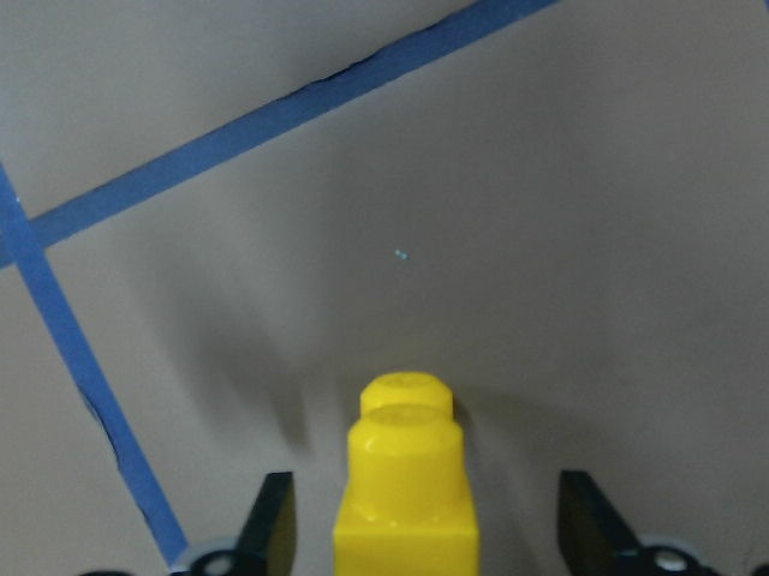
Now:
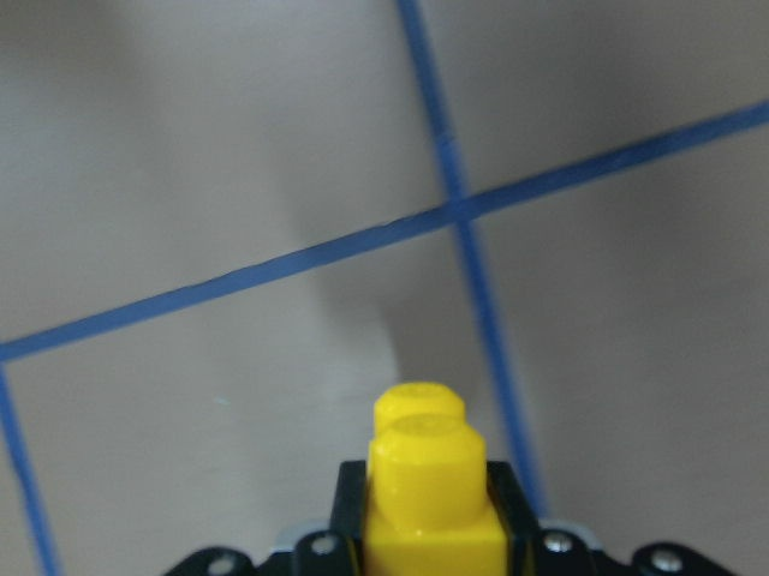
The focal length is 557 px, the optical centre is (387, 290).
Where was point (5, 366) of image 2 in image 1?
[56, 257]
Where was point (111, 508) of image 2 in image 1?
[259, 448]
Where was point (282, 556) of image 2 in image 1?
on the gripper
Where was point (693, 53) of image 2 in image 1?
out of view
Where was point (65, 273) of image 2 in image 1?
[128, 91]
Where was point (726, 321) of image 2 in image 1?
out of view
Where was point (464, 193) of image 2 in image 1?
out of view
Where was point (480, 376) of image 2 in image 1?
out of view
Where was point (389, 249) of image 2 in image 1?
out of view
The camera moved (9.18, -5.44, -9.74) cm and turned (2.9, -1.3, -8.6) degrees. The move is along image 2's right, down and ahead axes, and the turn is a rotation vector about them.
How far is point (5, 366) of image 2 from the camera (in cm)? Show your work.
In image 1: (56, 257)
Lens distortion: small
Corrected for the turn = (56, 257) rotated by (-2.9, 1.3, 8.6) degrees = (80, 238)
Disparity in y = 238 − 366 = -128 px
Pixels from centre = 238 − 290 = -52 px
Depth = (focal length × move down − pixels from centre × move ahead) ÷ disparity = (557 × (-5.44) − (-52) × (-9.74)) ÷ (-128) = (-3030.08 − 506.48) ÷ (-128) = -3536.56 ÷ (-128) = 27.6 cm
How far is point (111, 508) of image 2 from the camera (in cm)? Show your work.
In image 1: (259, 448)
Lens distortion: small
Corrected for the turn = (259, 448) rotated by (-2.9, 1.3, 8.6) degrees = (246, 458)
Disparity in x = 246 − 111 = 135 px
Pixels from centre = 246 − 387 = -141 px
Depth = (focal length × move right − pixels from centre × move ahead) ÷ disparity = (557 × 9.18 − (-141) × (-9.74)) ÷ 135 = (5113.26 − 1373.34) ÷ 135 = 3739.92 ÷ 135 = 27.7 cm
